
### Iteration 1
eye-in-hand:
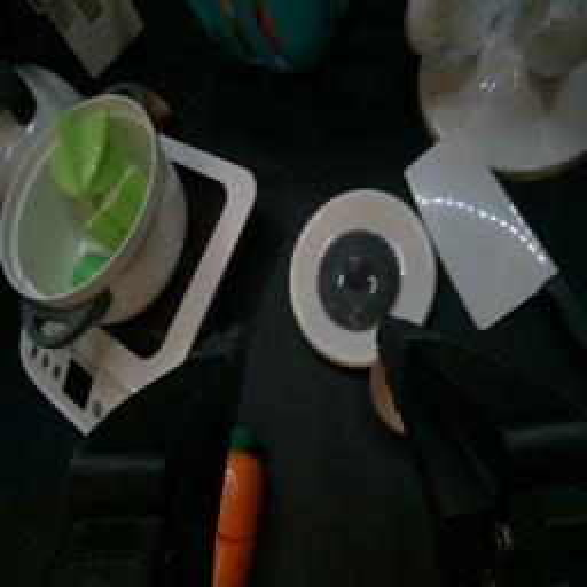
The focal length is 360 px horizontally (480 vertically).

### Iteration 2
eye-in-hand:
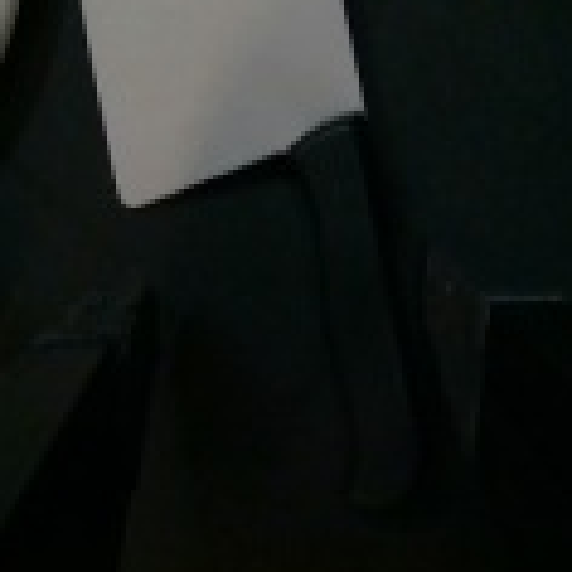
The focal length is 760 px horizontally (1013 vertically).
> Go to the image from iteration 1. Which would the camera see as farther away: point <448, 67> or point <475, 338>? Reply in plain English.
Point <448, 67> is further away.
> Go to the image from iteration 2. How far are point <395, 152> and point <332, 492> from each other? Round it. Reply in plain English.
That's roughly 5cm.
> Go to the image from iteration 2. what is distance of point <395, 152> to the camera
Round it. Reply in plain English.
The depth is 13cm.
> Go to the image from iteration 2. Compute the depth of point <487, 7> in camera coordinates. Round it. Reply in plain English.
Depth: 13cm.
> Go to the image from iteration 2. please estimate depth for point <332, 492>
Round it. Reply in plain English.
Maybe 13cm.
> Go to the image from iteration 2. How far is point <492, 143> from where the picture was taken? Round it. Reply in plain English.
Point <492, 143> sits about 13cm away.
